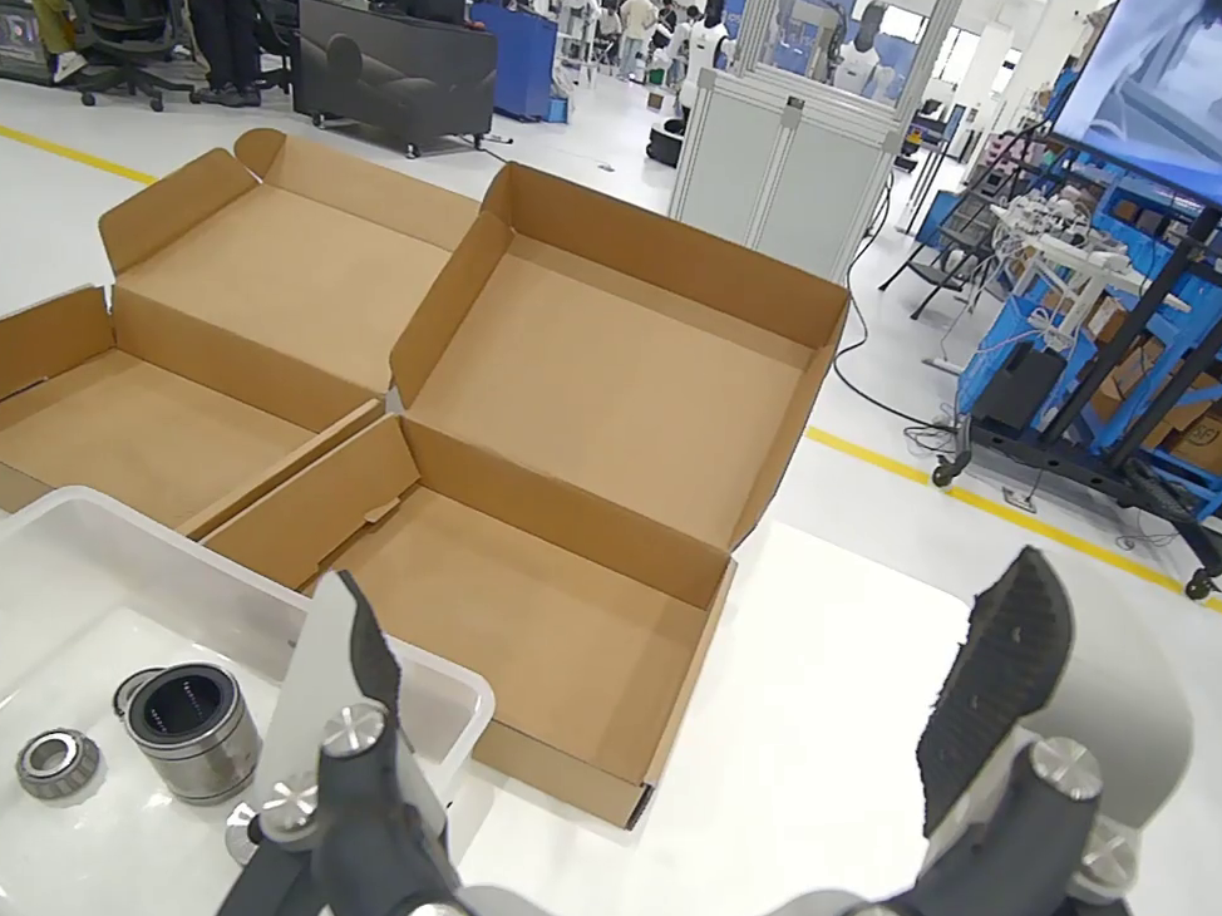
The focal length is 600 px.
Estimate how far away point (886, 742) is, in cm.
47.3
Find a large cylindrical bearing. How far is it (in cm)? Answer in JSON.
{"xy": [187, 718], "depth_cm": 32.3}
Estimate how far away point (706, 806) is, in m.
0.404
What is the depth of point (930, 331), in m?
3.246
